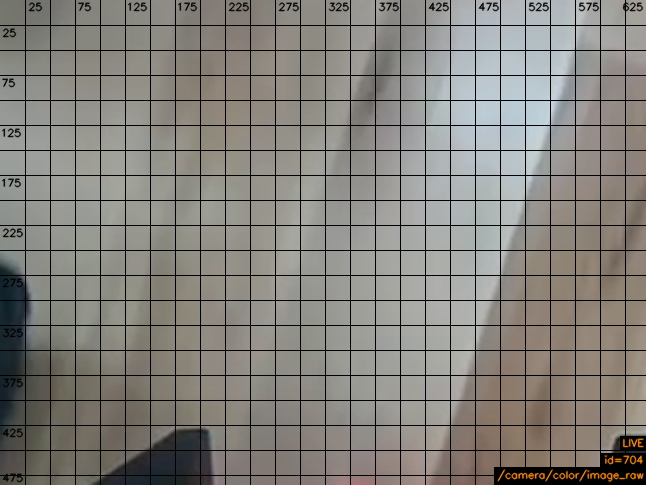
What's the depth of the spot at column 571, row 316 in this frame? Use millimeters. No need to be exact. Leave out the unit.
203

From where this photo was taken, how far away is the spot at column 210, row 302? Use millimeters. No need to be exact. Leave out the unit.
204

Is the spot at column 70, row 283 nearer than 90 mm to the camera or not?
Nope

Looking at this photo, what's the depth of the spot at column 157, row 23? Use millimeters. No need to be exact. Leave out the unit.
212

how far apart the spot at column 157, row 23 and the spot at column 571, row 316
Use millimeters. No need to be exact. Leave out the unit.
115

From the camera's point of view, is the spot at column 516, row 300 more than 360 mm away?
Nope

